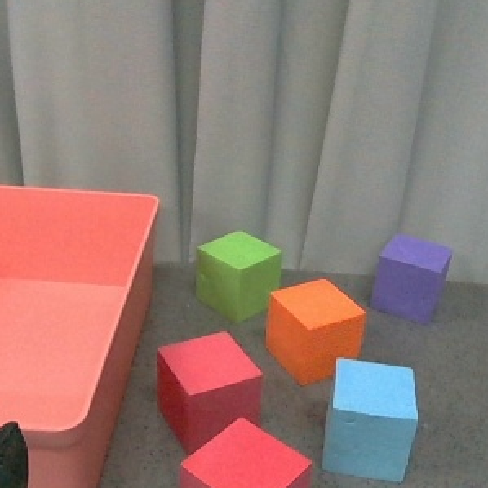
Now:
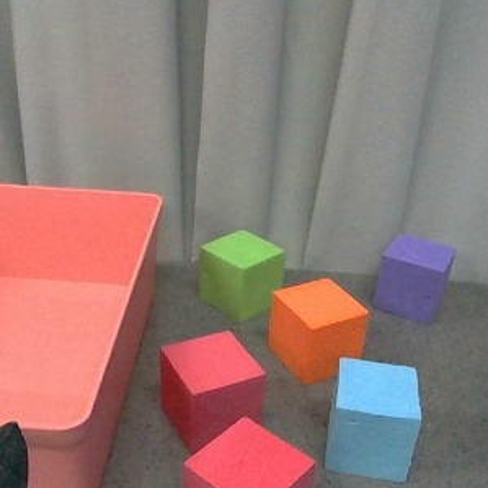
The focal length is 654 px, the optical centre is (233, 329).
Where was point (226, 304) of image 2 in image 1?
[223, 305]
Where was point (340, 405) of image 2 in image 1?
[337, 406]
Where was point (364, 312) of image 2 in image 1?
[361, 313]
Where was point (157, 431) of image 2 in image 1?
[154, 432]
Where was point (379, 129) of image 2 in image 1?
[376, 130]
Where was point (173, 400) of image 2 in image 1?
[170, 401]
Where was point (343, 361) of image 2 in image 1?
[340, 362]
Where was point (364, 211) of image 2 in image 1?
[361, 211]
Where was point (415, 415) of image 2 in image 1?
[411, 415]
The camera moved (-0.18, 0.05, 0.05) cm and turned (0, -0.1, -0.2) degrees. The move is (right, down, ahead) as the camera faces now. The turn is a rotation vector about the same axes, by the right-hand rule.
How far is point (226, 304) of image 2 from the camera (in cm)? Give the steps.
Same point in image 1: (223, 305)
Lens distortion: small
With the camera's turn undone = (223, 305) rotated by (0, 0.1, 0.2) degrees = (224, 305)
Shift in x = 224 − 226 = -2 px, too small to triangulate
Estimated depth ≈ 64.5 cm
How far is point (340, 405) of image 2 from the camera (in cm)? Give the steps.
Same point in image 1: (337, 406)
Lens distortion: small
With the camera's turn undone = (337, 406) rotated by (0, 0.1, 0.2) degrees = (338, 406)
Shift in x = 338 − 340 = -2 px, too small to triangulate
Estimated depth ≈ 44.3 cm
